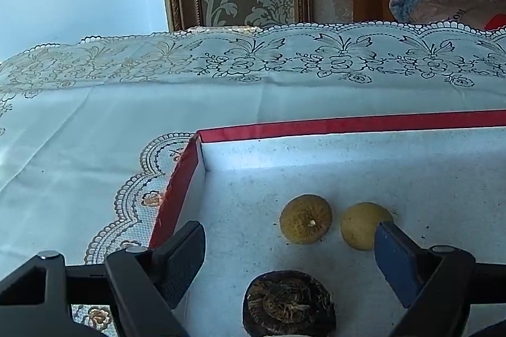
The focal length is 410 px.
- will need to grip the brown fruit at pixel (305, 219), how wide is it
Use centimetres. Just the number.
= 3.0
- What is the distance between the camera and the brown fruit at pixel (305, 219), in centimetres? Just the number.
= 22.0
